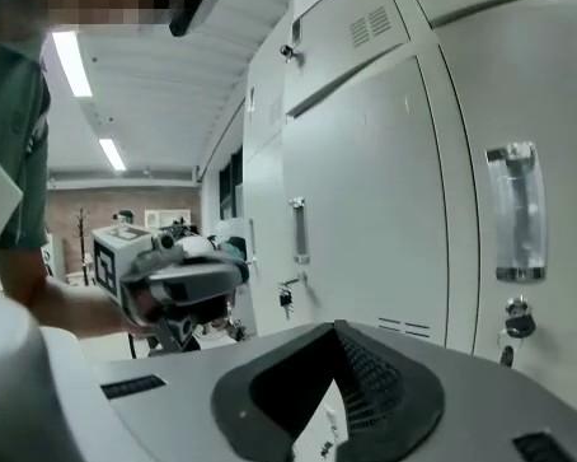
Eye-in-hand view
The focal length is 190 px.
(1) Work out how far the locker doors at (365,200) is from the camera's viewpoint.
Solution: 22.0 cm or so.
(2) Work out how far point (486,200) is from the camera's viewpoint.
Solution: 11.0 cm or so.
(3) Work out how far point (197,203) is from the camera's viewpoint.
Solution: 463.2 cm or so.
